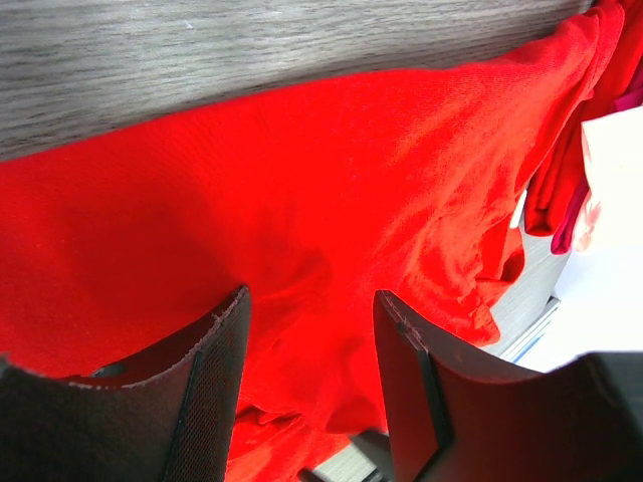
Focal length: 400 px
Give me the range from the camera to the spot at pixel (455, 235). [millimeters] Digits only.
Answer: 234
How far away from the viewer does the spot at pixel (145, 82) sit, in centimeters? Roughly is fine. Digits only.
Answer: 9
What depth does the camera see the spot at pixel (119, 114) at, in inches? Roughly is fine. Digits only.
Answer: 4
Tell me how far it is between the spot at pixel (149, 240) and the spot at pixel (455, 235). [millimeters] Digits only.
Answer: 177
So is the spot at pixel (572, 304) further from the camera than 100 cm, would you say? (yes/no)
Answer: no
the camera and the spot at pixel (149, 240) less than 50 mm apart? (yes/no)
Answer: no
